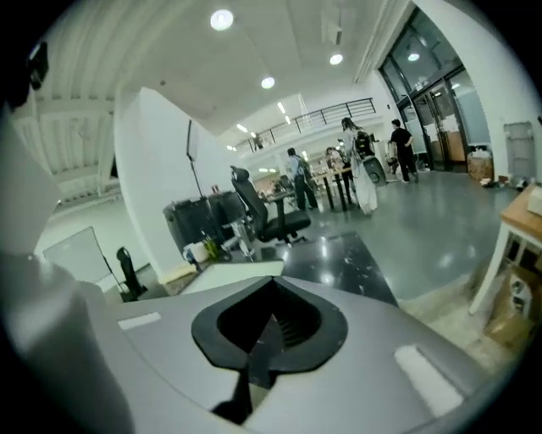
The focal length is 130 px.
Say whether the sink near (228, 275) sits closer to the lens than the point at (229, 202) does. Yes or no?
yes
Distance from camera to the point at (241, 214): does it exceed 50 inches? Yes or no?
yes
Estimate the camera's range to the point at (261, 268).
0.472 metres
